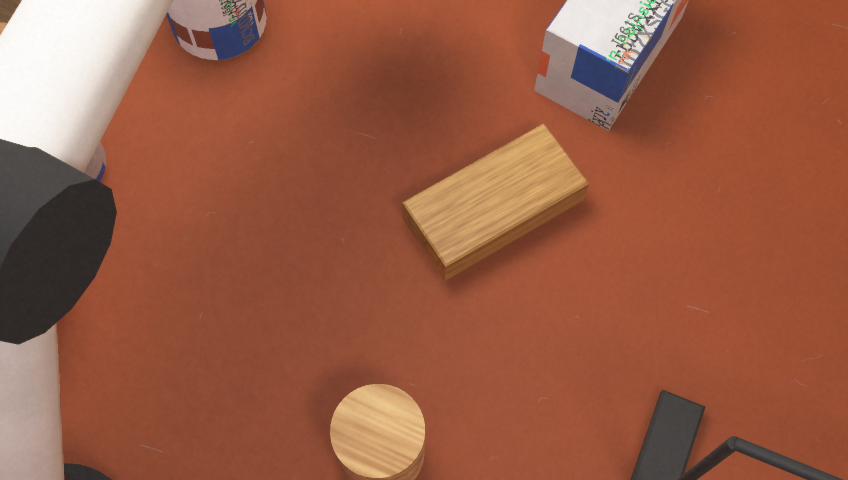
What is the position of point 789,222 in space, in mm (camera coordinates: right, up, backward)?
(266, 13, -768)

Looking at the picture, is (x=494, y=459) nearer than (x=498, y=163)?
Yes

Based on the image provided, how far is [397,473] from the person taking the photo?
0.633m

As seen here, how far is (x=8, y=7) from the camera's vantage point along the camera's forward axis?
5.650ft

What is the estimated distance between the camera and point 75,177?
0.396 meters

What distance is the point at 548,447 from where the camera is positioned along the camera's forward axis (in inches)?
27.69

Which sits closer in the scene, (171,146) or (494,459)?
(494,459)

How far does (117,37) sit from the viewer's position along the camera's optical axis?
17.45 inches

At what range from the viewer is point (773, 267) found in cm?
75.4

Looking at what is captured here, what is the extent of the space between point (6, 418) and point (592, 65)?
0.452 metres

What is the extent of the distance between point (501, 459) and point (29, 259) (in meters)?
0.394

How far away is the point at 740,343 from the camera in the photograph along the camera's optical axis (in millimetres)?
732

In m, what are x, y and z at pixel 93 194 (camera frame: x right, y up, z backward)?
(-0.127, 0.018, -0.407)

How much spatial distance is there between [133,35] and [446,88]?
1.267 feet

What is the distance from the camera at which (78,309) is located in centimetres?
73.9

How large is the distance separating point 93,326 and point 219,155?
0.155 meters

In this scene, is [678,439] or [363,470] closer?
[363,470]
